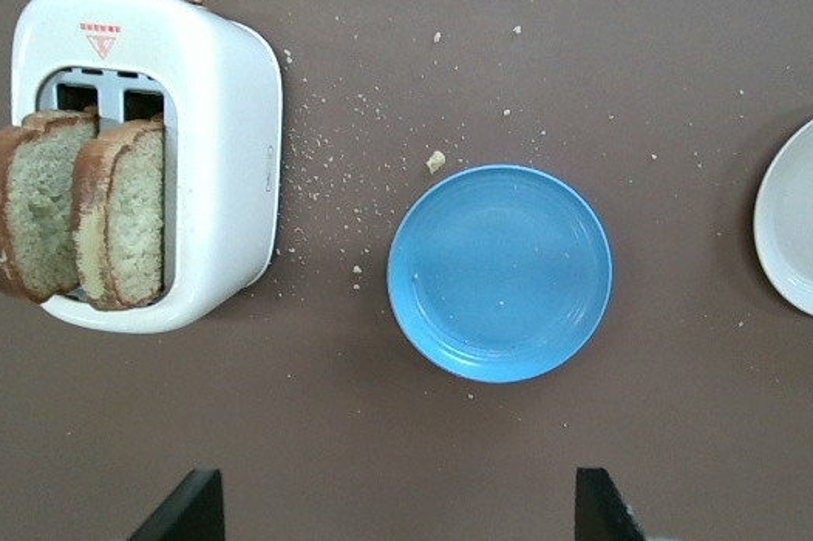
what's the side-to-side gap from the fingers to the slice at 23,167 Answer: left 214 mm
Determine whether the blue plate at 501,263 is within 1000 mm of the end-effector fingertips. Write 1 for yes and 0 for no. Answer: 1
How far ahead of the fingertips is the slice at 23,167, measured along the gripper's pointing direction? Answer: approximately 165 mm
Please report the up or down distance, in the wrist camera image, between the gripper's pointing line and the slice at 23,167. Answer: up 96 mm
